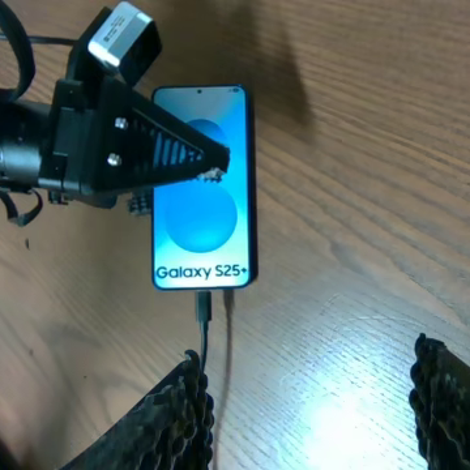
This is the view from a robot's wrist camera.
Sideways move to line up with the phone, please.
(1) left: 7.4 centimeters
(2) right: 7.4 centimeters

(1)

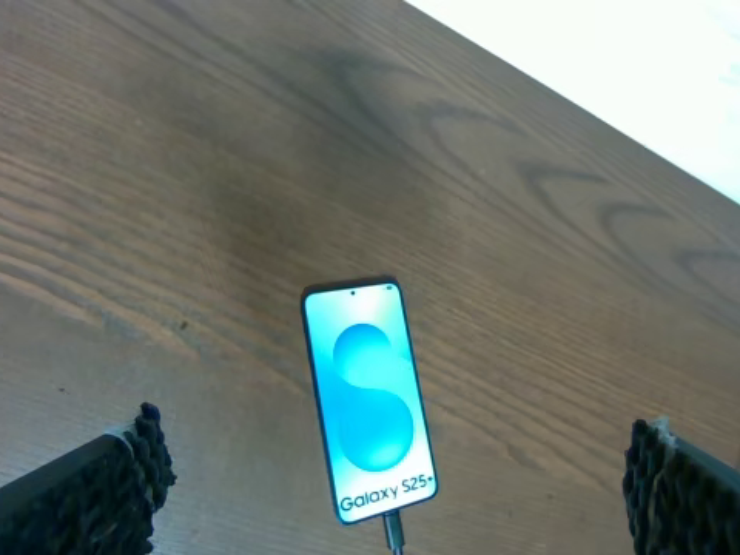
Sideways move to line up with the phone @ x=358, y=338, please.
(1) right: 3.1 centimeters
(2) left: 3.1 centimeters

(2)

